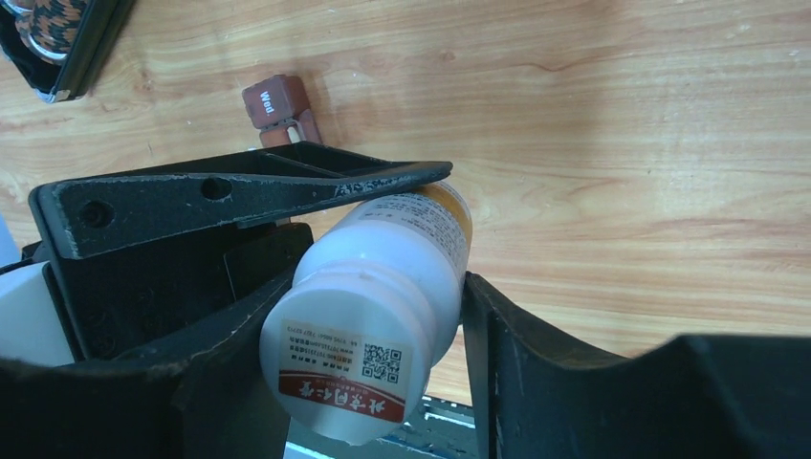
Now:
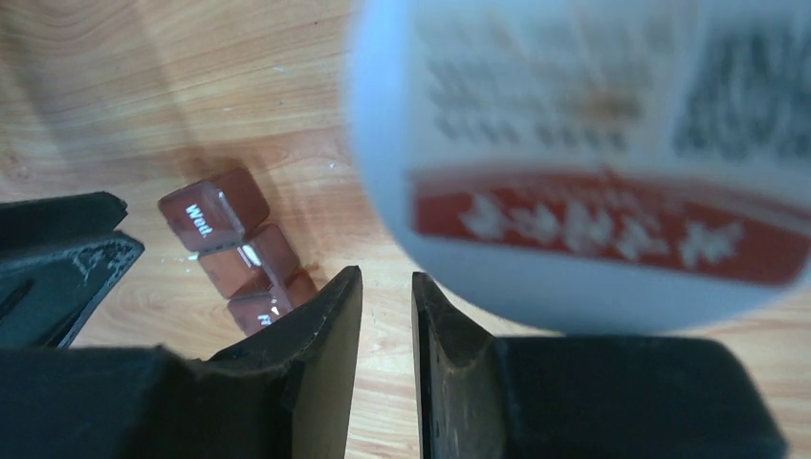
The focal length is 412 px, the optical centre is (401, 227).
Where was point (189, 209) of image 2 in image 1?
[262, 95]
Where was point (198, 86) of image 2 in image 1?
[280, 22]
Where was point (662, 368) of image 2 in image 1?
on the gripper
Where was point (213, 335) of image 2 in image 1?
hidden
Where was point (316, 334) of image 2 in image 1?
on the gripper
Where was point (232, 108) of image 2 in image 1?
[299, 36]
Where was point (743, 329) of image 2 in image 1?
[592, 188]
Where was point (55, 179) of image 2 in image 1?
[168, 89]
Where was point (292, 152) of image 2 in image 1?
[331, 66]
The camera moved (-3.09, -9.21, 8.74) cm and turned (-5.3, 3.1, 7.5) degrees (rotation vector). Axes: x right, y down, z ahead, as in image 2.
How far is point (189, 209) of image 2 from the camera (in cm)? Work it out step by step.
Same point in image 1: (262, 95)
Lens distortion: small
Without the rotation = (262, 95) rotated by (5.3, -3.1, -7.5) degrees = (212, 70)
Parallax in y = 70 - 209 = -139 px
Pixels from centre = 70 - 227 = -157 px
Depth = (focal length * move down - pixels from centre * move ahead) / parallax = (412 * (-9.21) - (-157) * 8.74) / (-139) = (-3794.52 - (-1372.18)) / (-139) = -2422.34 / (-139) = 17.4 cm
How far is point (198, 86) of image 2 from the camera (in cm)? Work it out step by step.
Same point in image 1: (280, 22)
Lens distortion: small
Without the rotation = (280, 22) rotated by (5.3, -3.1, -7.5) degrees = (218, -12)
Parallax in y = -12 - 86 = -98 px
Pixels from centre = -12 - 227 = -239 px
Depth = (focal length * move down - pixels from centre * move ahead) / parallax = (412 * (-9.21) - (-239) * 8.74) / (-98) = (-3794.52 - (-2088.86)) / (-98) = -1705.66 / (-98) = 17.4 cm
